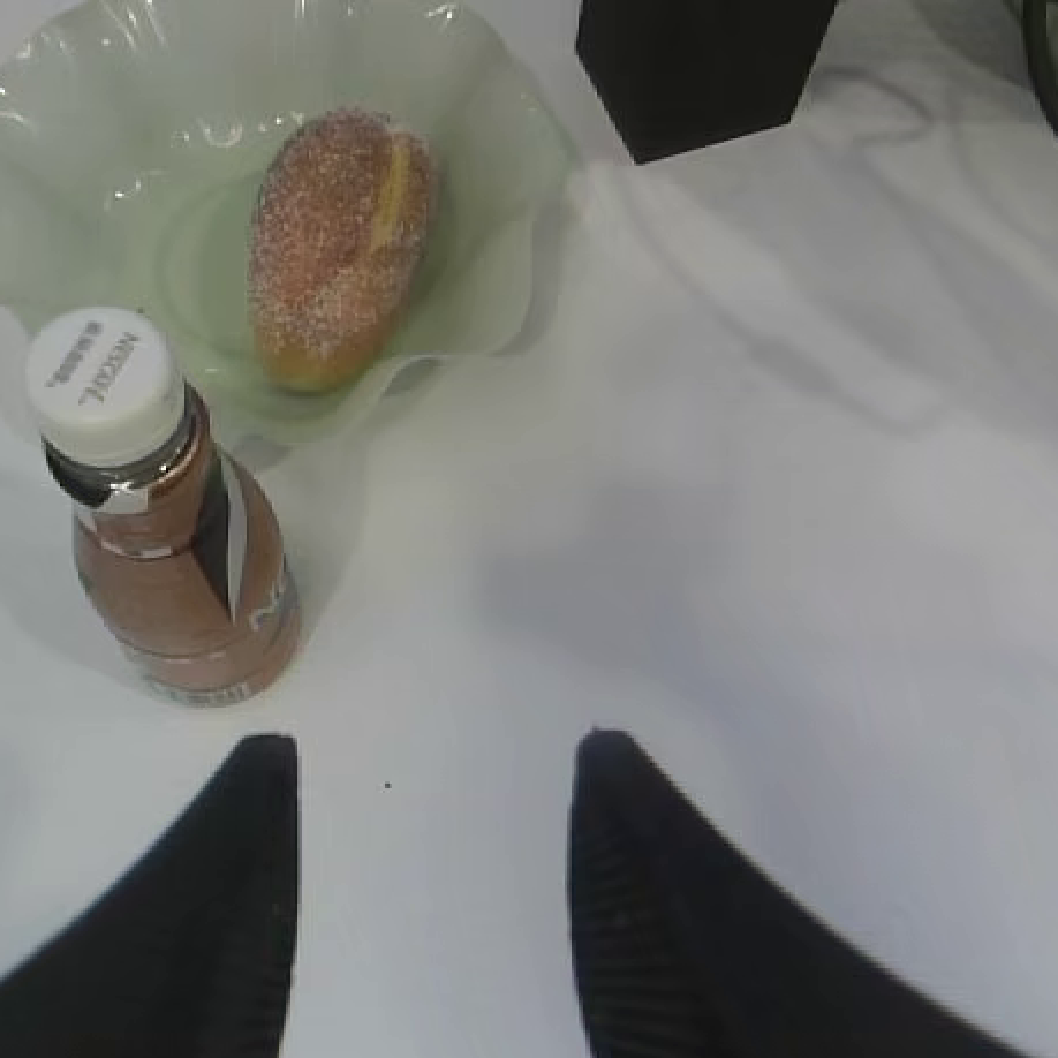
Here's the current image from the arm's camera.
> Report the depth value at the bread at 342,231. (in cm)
Its depth is about 38.2 cm.
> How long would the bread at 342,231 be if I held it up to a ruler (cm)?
Around 10.2 cm long.
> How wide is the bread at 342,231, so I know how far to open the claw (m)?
Best guess: 0.058 m.
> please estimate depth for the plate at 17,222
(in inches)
Approximately 16.0 in.
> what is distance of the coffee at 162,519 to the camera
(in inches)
Looks like 10.5 in.
